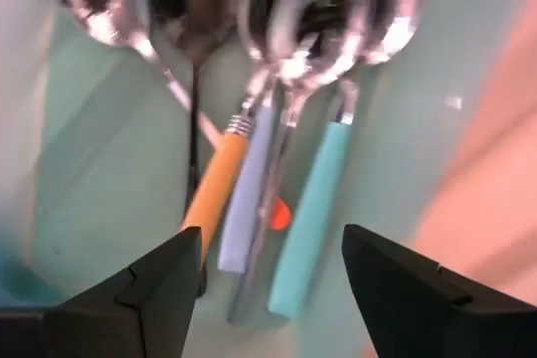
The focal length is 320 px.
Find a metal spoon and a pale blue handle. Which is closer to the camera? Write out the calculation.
Metal spoon: pixel (394, 28), depth ≈ 15.0 cm
Pale blue handle: pixel (307, 232), depth ≈ 17.2 cm
Depths: 15.0 < 17.2
Closer: metal spoon
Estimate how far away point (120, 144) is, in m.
0.174
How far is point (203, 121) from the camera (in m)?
0.168
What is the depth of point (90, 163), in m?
0.178
